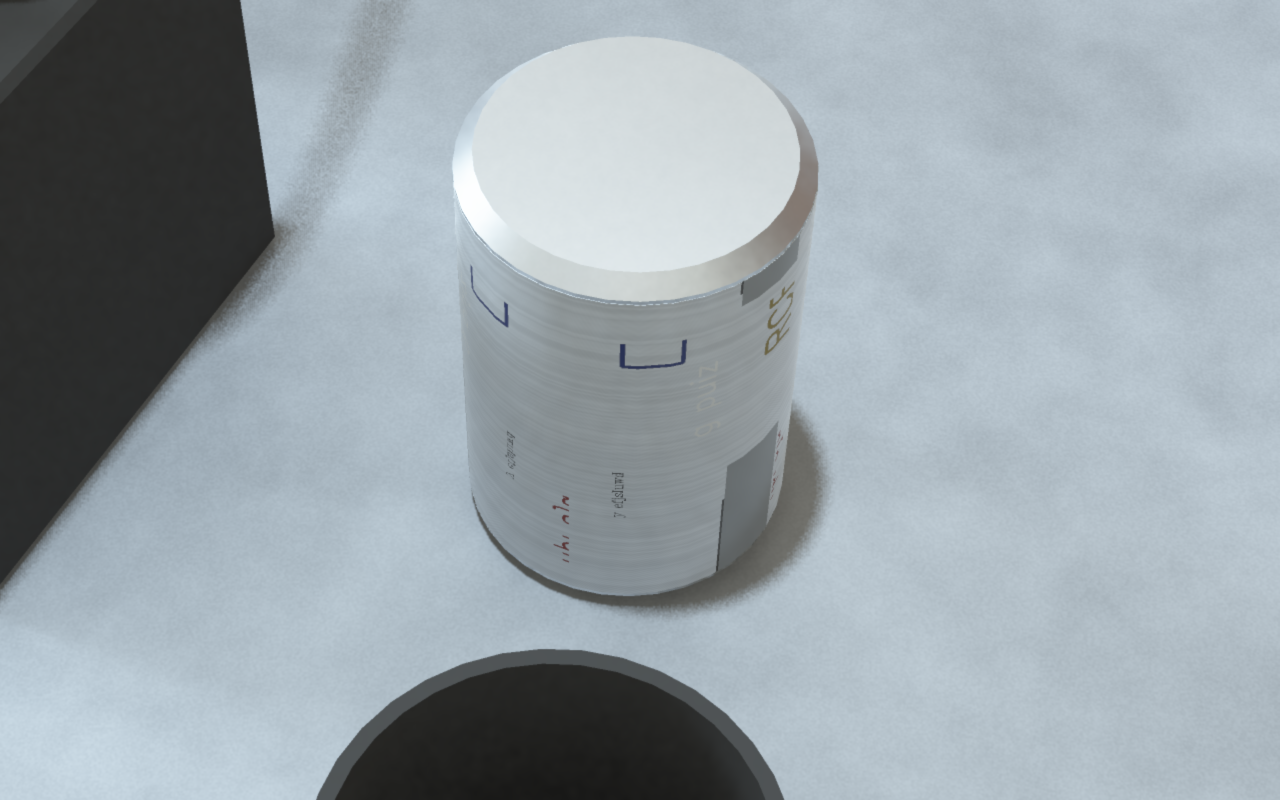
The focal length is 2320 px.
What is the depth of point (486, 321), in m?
0.474
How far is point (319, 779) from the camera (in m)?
0.499
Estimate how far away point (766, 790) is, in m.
0.383
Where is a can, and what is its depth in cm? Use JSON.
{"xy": [631, 308], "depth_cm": 44.7}
